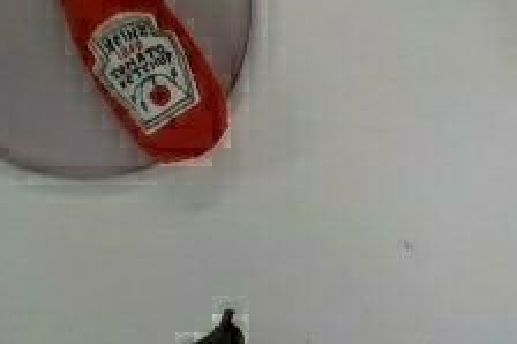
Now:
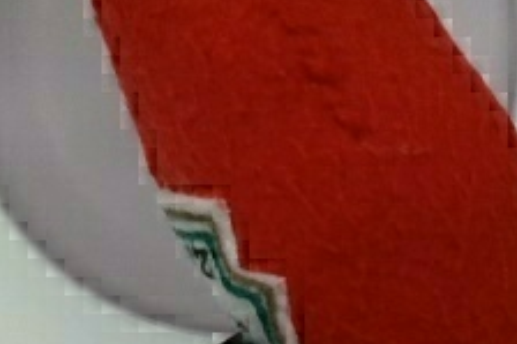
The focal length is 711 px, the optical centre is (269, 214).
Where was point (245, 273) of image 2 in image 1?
moved
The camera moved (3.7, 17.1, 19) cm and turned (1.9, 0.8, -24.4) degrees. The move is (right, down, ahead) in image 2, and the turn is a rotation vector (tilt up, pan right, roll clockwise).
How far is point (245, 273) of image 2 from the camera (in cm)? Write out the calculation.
Same point in image 1: it moved, so can't triangulate
Depth ≈ 12.5 cm
